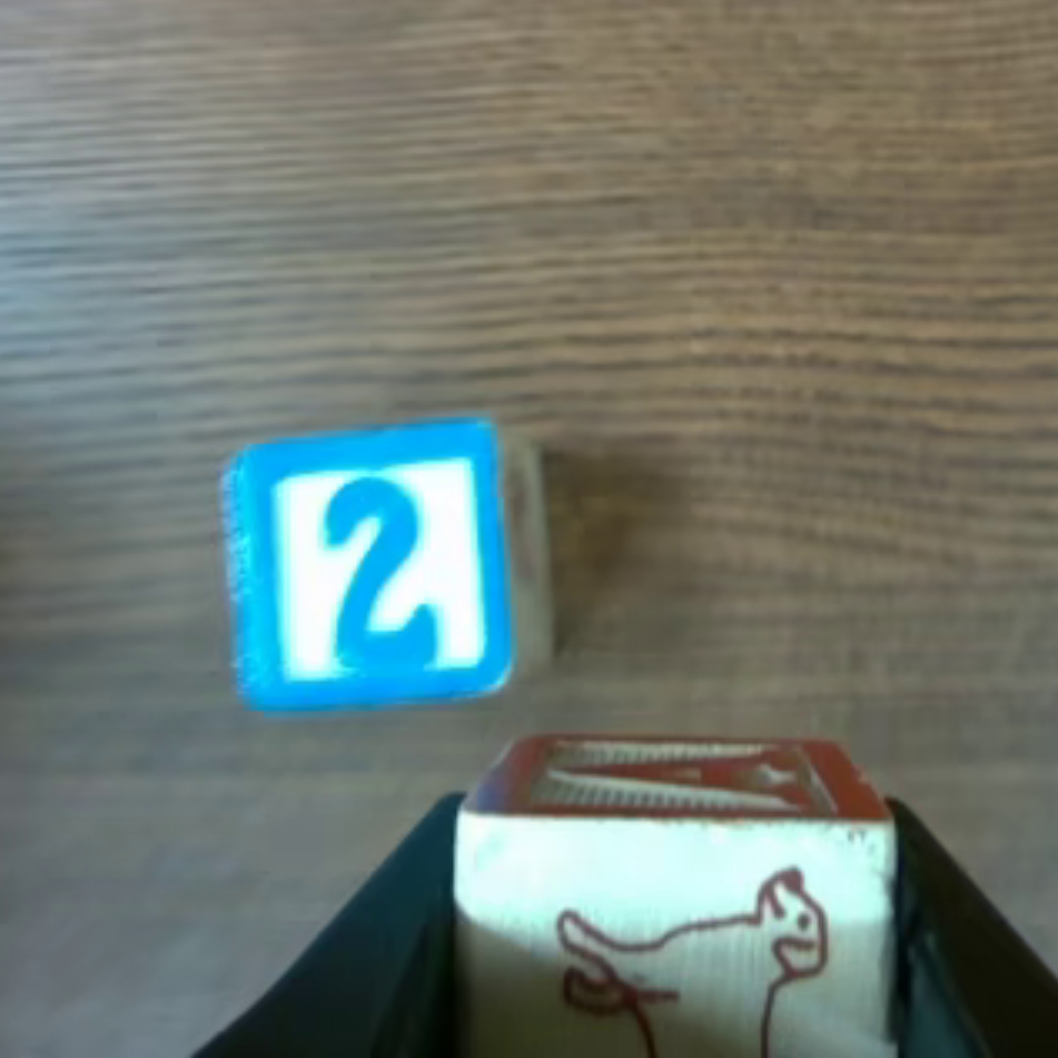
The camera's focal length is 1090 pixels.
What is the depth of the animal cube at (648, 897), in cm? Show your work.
True size ≈ 3.0 cm
Endpoints: (455, 897), (892, 897)
Apparent size = 892 − 455 = 437 px
Depth = focal length × true size / apparent size = 1090 × 3.0 / 437 = 7.5 cm
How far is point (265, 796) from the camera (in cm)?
14.5
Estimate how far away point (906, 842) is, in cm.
8.2
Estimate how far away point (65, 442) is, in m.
0.151
